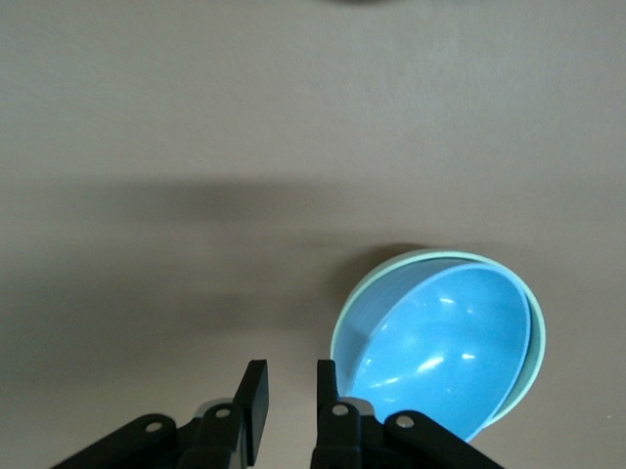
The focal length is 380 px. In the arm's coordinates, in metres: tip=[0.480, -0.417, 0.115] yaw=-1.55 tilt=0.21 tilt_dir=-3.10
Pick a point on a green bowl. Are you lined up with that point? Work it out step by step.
Green bowl: at (344, 318)
Going straight down, the gripper lands at: (300, 276)
Gap right in the picture ~ 0.028 m
Gap up in the picture ~ -0.006 m
Picture right, in the arm's axes = (cos(yaw), sin(yaw)) = (cos(-1.55), sin(-1.55)) = (0.021, -1.000)
Picture up, in the arm's axes = (-sin(yaw), cos(yaw)) = (1.000, 0.021)
Move = gap right * picture right + gap up * picture up = 0.028 * (0.021, -1.000) + (-0.006) * (1.000, 0.021) = (-0.005, -0.028) m
New position = tip + move = (0.480, -0.417) + (-0.005, -0.028) = (0.475, -0.445) m
Distance to move = sqrt((-0.005)**2 + (-0.028)**2) = 0.028 m
Lined up (within 0.02 m)? 0.028 >= 0.02, so no
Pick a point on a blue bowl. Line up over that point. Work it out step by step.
Blue bowl: at (451, 342)
Going straight down, the gripper lands at: (300, 276)
Gap right in the picture ~ 0.105 m
Gap up in the picture ~ -0.041 m
Picture right, in the arm's axes = (cos(yaw), sin(yaw)) = (cos(-1.55), sin(-1.55)) = (0.021, -1.000)
Picture up, in the arm's axes = (-sin(yaw), cos(yaw)) = (1.000, 0.021)
Move = gap right * picture right + gap up * picture up = 0.105 * (0.021, -1.000) + (-0.041) * (1.000, 0.021) = (-0.039, -0.106) m
New position = tip + move = (0.480, -0.417) + (-0.039, -0.106) = (0.441, -0.523) m
Distance to move = sqrt((-0.039)**2 + (-0.106)**2) = 0.113 m
Lined up before the move (within 0.02 m)? 0.113 >= 0.02, so no
